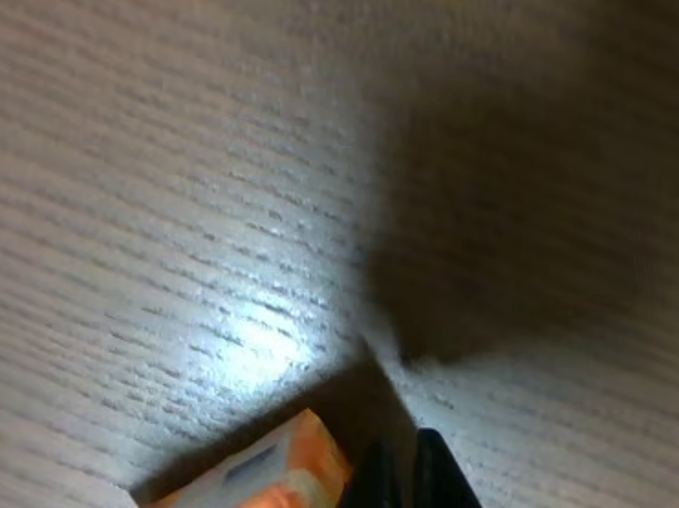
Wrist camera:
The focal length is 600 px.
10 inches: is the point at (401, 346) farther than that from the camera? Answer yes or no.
No.
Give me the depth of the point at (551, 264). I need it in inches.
4.1
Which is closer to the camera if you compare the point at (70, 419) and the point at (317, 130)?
point at (317, 130)
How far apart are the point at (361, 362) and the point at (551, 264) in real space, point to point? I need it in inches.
1.6
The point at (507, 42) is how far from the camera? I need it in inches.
3.9
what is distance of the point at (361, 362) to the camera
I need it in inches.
4.5
